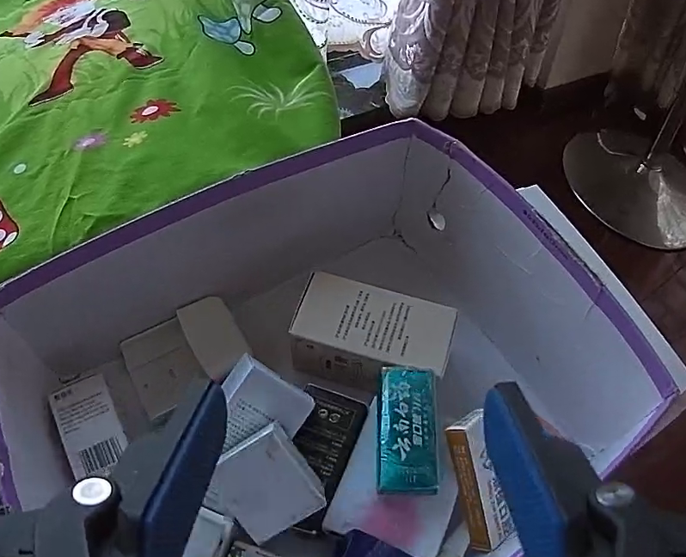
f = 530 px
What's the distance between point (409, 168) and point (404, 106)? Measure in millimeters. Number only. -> 825
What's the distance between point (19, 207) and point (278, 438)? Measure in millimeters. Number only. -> 225
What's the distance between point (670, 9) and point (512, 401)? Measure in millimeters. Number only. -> 1554
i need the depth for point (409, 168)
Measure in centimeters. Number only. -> 36.5
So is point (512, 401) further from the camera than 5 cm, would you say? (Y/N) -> Y
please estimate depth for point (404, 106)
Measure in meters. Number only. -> 1.126
